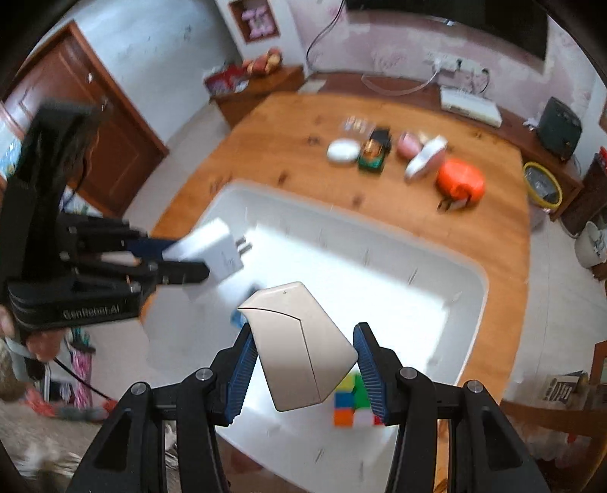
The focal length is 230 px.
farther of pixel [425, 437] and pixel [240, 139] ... pixel [240, 139]
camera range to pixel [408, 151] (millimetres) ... 308
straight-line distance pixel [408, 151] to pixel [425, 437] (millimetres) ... 370
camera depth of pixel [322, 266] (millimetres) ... 293
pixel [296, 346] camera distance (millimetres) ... 102
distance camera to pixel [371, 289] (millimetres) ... 269
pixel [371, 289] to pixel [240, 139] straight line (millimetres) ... 425
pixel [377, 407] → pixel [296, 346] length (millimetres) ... 46
